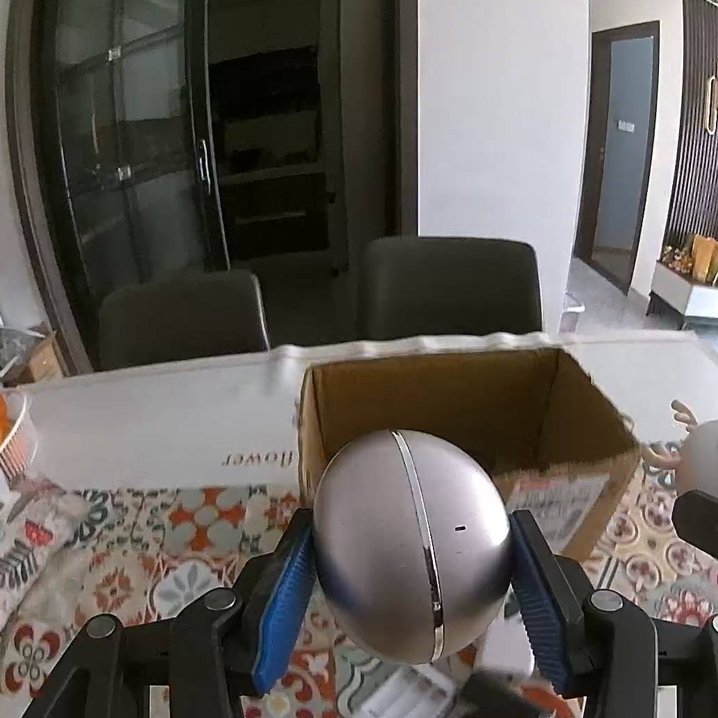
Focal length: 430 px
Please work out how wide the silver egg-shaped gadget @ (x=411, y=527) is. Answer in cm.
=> The silver egg-shaped gadget @ (x=411, y=527): about 4.8 cm.
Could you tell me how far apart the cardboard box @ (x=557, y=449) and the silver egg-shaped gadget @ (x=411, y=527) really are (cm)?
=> I get 33.8 cm.
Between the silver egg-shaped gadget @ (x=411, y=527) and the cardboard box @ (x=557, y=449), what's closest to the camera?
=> The silver egg-shaped gadget is closer to the camera.
